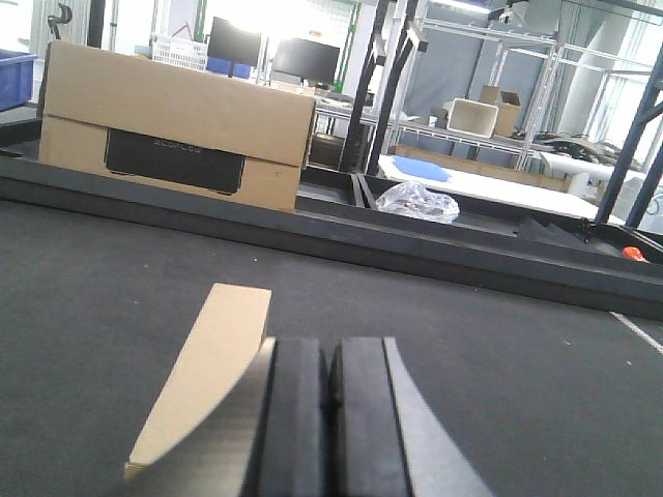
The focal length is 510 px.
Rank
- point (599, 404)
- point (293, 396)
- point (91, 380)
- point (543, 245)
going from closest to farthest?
point (293, 396) → point (91, 380) → point (599, 404) → point (543, 245)

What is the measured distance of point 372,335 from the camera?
2.499 feet

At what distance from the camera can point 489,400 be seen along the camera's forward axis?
2.198ft

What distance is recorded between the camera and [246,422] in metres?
0.086

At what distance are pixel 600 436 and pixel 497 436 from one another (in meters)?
0.151

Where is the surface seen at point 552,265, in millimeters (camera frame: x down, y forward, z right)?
(74, 1031, 470)

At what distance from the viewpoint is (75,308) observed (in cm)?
66.7

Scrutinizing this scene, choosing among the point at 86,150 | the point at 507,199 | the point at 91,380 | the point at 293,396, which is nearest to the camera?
the point at 293,396

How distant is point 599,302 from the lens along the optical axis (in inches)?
41.75

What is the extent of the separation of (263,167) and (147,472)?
91.7cm

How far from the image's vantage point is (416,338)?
0.784 m

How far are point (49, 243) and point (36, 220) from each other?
106 millimetres

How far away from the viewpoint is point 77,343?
0.599 meters

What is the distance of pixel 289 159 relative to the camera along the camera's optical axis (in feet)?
3.198

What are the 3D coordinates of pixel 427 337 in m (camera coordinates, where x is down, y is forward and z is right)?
(0.169, 0.794, 0.170)

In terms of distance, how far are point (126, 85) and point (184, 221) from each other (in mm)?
262

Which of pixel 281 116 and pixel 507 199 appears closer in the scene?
pixel 281 116

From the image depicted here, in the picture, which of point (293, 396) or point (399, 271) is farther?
point (399, 271)

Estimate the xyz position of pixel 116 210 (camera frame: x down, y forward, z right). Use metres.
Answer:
(-0.033, 0.963, -0.376)

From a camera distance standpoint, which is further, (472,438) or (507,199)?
(507,199)

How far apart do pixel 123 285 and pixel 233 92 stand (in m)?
0.401

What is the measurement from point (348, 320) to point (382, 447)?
0.722 meters

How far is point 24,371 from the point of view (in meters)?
0.537
